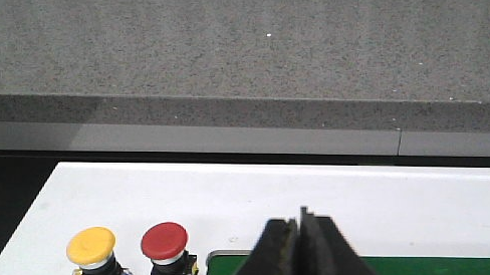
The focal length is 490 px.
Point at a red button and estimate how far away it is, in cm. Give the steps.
Pixel: (166, 241)
Endpoints: (149, 257), (181, 225)
Span in the image = sqrt((181 - 149)^2 + (257 - 225)^2) = 45 px
Real span: about 3.7 cm
Distance from the camera = focal length * real span / span in the image = 490 * 3.7 / 45 = 40.3 cm
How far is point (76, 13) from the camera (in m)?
0.719
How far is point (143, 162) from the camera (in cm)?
61.5
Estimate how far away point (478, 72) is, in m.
0.571
